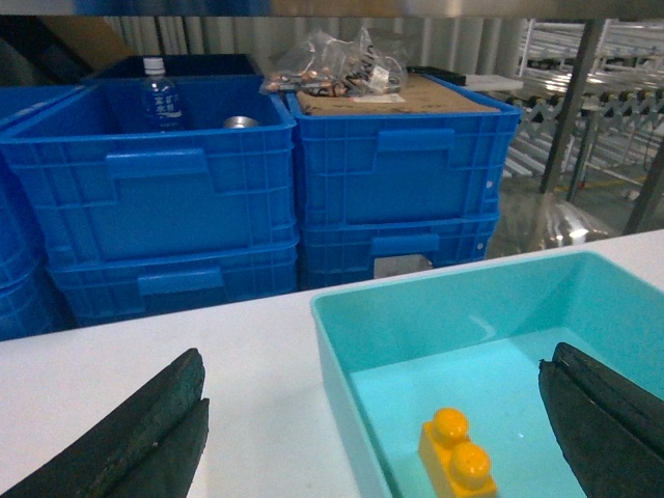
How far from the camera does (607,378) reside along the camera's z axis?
0.084m

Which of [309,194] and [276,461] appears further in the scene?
[309,194]

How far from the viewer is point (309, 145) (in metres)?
0.552

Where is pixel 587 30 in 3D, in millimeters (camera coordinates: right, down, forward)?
(752, -704, 1282)

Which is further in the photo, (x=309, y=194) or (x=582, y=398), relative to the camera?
(x=309, y=194)

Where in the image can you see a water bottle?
(161, 92)

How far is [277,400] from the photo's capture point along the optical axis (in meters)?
0.401

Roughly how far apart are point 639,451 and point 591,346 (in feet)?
1.464

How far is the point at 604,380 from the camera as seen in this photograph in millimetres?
83

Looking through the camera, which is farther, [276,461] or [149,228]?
[149,228]

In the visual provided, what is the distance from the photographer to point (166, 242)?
1.729 feet

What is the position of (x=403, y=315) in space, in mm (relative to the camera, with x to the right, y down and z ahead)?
(60, 55, 413)

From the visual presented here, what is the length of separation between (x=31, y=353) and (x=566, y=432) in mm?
538

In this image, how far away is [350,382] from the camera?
0.417 metres

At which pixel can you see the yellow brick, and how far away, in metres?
(458,455), 0.283 metres

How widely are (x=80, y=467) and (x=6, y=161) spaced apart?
506 mm

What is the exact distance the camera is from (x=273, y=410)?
392 millimetres

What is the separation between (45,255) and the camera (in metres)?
0.516

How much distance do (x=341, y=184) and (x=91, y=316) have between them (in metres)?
0.379
